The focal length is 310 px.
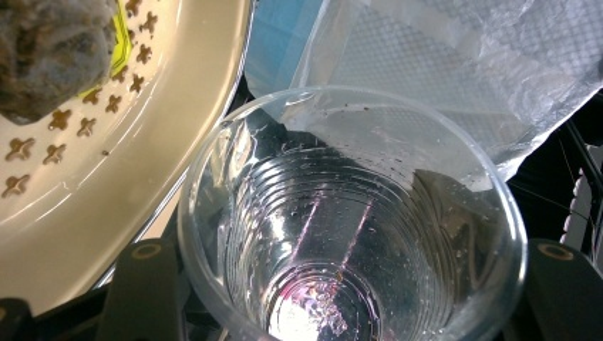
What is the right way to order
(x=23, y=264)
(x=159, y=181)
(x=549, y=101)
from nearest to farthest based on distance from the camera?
(x=23, y=264) < (x=159, y=181) < (x=549, y=101)

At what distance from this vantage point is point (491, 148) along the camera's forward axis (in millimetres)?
160

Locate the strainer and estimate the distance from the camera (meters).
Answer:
[86,192], 0.104 meters

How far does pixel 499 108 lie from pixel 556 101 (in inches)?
0.88

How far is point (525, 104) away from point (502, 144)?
0.024 metres

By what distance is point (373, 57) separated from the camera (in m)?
0.148

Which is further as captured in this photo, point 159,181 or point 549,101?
point 549,101

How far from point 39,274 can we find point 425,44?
0.539 feet

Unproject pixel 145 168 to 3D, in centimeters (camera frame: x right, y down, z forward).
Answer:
(-5.8, -0.1, 11.6)

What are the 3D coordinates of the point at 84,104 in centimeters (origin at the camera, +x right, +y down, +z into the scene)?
(-6.6, -2.0, 9.3)

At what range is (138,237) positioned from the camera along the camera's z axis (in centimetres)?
10.5

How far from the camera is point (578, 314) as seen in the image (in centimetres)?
5.1

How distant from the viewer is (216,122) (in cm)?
13.4

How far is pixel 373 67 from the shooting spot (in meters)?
0.151

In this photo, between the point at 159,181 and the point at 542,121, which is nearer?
the point at 159,181

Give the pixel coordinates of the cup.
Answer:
(342,235)

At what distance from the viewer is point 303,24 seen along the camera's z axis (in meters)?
0.147

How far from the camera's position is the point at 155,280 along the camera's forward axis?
60mm
